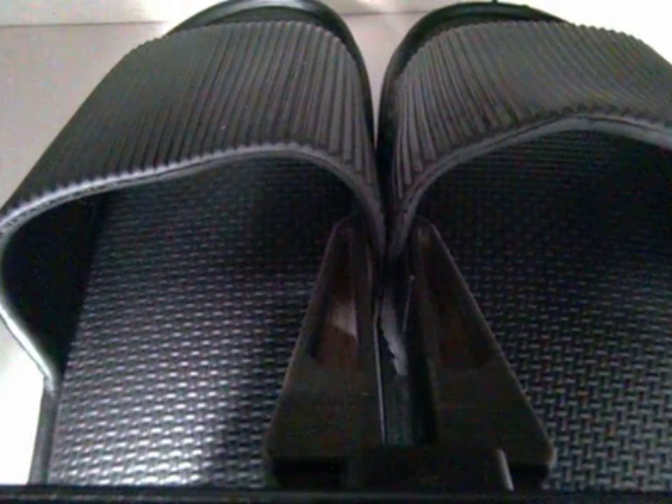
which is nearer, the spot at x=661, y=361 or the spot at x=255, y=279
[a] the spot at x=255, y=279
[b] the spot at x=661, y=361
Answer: [b] the spot at x=661, y=361
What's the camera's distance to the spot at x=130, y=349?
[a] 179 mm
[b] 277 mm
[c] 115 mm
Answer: [a] 179 mm
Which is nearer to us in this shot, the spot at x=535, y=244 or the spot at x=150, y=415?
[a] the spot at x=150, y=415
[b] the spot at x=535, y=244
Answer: [a] the spot at x=150, y=415
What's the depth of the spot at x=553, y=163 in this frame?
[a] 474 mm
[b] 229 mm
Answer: [b] 229 mm
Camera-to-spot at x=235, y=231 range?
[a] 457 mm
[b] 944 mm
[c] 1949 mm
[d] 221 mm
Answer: [d] 221 mm
